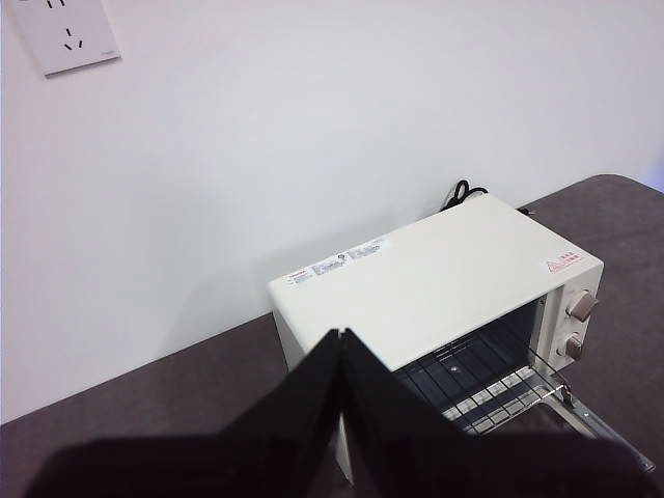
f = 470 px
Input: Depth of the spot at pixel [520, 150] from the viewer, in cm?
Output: ~93.7 cm
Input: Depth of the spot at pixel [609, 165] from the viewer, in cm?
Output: ~108.8 cm
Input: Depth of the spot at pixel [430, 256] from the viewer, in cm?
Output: ~60.7 cm
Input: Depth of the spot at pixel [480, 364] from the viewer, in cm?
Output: ~66.1 cm
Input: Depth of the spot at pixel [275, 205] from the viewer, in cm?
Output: ~76.0 cm
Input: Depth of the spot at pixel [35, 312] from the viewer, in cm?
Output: ~67.8 cm
